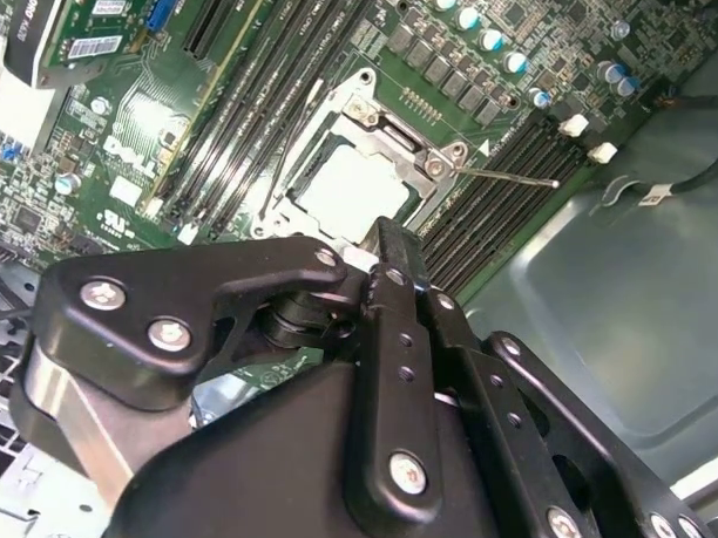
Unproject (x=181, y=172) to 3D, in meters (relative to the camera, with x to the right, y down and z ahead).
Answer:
(-0.088, -0.048, 0.229)

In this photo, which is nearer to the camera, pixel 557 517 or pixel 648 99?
pixel 557 517

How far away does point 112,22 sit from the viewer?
164 mm

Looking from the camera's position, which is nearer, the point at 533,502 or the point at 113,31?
the point at 533,502

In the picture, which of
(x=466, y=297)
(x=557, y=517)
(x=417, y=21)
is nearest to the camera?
(x=557, y=517)

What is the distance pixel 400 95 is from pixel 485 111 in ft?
0.131

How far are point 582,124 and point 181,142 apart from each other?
7.29 inches

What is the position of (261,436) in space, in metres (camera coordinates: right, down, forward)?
(-0.014, 0.024, 0.066)

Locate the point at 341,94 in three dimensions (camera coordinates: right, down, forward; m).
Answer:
(-0.008, -0.081, 0.215)

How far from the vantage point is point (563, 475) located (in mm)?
100

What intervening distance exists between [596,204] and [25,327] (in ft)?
1.137

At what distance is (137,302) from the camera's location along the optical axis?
7.1 cm

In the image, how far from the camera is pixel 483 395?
0.286 feet

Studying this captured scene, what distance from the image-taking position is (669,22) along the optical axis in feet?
0.667

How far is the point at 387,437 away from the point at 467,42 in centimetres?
19.3

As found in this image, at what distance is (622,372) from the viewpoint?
0.165 metres

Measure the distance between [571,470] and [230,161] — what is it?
0.194 m

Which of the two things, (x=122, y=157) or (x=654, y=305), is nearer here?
(x=654, y=305)

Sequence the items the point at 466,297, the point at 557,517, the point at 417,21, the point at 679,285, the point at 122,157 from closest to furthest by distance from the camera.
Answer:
the point at 557,517 < the point at 679,285 < the point at 417,21 < the point at 122,157 < the point at 466,297

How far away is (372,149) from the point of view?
222 mm

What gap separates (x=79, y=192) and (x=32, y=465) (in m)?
0.148

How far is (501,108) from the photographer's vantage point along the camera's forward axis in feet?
0.719

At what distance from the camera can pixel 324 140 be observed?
22.2cm
